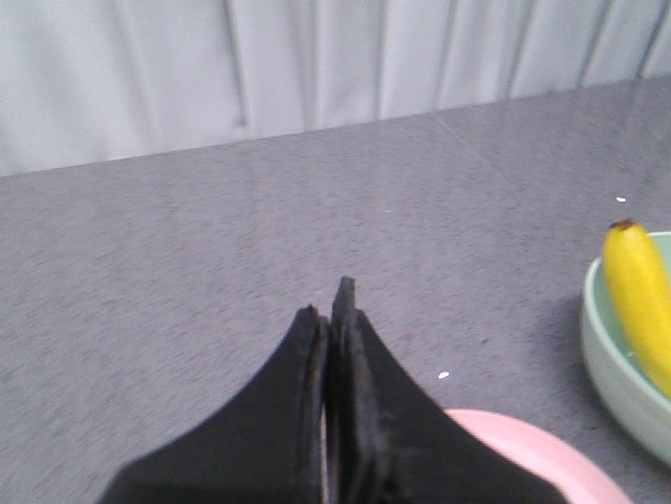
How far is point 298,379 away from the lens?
85 millimetres

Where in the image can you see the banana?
[640,305]

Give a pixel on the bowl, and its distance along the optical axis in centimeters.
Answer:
[619, 379], 31.8 centimeters

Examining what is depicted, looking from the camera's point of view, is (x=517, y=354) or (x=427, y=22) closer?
(x=517, y=354)

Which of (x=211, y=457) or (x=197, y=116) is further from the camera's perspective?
(x=197, y=116)

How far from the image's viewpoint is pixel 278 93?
66.3 centimetres

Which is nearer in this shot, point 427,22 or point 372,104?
point 427,22

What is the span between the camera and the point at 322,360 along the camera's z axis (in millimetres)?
107

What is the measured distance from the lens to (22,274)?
0.49 m

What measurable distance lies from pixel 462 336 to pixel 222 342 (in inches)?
8.13

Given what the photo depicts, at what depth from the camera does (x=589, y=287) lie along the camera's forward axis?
362 mm

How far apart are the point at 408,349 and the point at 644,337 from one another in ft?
0.57

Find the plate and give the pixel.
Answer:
[535,466]

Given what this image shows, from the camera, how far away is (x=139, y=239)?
0.54 m

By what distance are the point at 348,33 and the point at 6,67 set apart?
0.39 metres

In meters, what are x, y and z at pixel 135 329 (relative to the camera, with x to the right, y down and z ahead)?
(-0.174, 0.087, 0.448)

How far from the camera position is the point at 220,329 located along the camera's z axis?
449 millimetres

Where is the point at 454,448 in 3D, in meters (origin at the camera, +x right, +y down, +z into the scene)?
(0.015, 0.028, 0.065)

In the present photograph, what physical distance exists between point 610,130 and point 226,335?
0.61 metres

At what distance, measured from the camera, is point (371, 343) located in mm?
101
